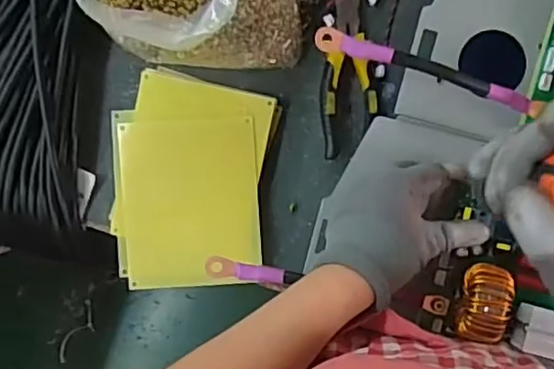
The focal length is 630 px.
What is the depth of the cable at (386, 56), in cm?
47.9
